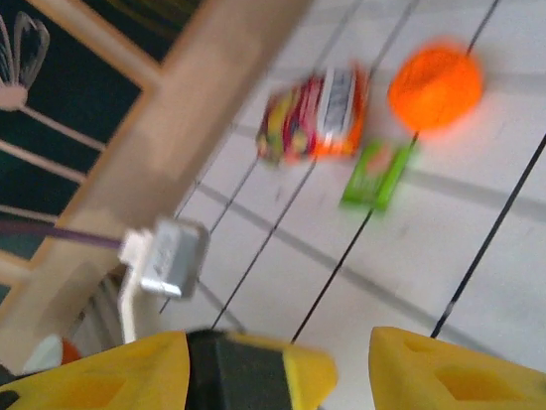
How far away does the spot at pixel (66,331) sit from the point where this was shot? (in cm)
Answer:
62.3 centimeters
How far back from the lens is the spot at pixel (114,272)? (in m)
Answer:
0.639 meters
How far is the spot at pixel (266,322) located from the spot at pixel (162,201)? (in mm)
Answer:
355 millimeters
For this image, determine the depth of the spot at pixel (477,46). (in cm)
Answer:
35.5 centimeters
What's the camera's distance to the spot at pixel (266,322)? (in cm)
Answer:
36.7 centimeters
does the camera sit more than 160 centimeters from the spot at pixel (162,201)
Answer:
no
